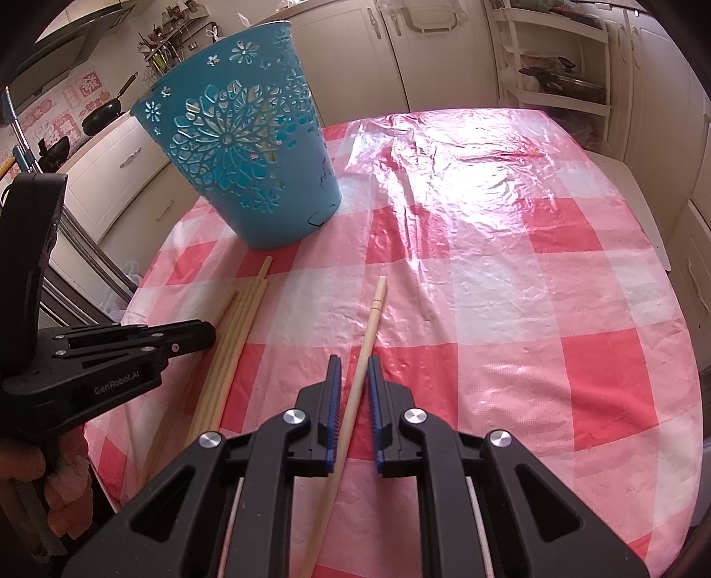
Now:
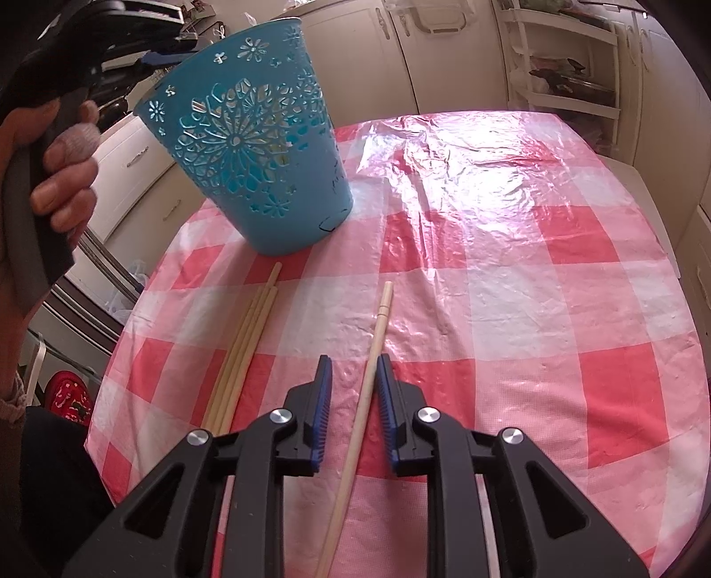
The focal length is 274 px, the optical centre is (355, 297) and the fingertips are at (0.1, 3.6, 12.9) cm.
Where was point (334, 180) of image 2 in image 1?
[322, 176]
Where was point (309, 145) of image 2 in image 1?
[297, 143]
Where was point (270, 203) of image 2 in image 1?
[261, 198]
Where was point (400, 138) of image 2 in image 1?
[388, 136]
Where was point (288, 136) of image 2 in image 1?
[277, 135]
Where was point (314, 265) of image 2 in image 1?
[303, 258]
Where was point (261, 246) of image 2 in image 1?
[252, 240]
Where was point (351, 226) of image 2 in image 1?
[339, 221]
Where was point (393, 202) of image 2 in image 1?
[380, 197]
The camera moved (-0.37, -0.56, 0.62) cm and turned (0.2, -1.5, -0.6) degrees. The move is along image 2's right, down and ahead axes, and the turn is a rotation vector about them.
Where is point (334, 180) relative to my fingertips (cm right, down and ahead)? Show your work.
In image 1: (322, 176)
Lens distortion: small
Corrected for the turn = (322, 176) rotated by (-0.2, 1.5, 0.6) degrees = (331, 177)
Disparity in x = 331 - 334 = -3 px, too small to triangulate
Depth ≈ 18.5 cm
Right of the camera ≈ -1.5 cm
Down from the camera ≈ -8.4 cm
Offset = (right, down, depth) - fingertips = (-1.5, -8.4, 18.5) - (0.1, 3.6, 12.9) = (-1.6, -12.0, 5.6) cm
If I closed now, would that point be between the fingertips? no
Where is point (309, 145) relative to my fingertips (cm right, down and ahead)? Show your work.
In image 1: (297, 143)
Lens distortion: too large to triangulate
Depth ≈ 15.2 cm
Right of the camera ≈ -2.9 cm
Down from the camera ≈ -9.6 cm
Offset = (right, down, depth) - fingertips = (-2.9, -9.6, 15.2) - (0.1, 3.6, 12.9) = (-3.0, -13.2, 2.3) cm
If I closed now, would that point be between the fingertips? no
